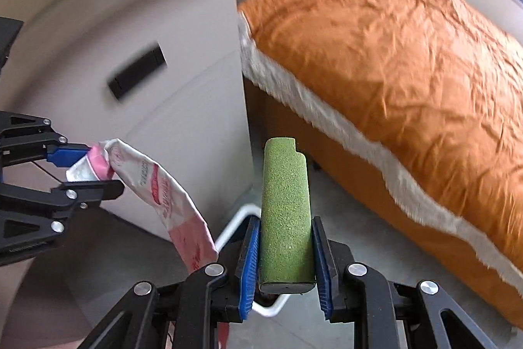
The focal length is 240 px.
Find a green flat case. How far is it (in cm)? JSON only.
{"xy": [284, 204], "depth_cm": 11.6}
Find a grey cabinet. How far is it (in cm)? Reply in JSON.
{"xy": [139, 76], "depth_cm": 22.8}
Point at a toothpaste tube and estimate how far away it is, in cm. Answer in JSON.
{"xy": [163, 196], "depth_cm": 13.3}
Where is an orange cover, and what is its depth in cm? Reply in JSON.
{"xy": [422, 80], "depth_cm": 50.0}
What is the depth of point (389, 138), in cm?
47.8
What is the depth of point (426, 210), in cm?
48.2
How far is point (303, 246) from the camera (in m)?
0.103
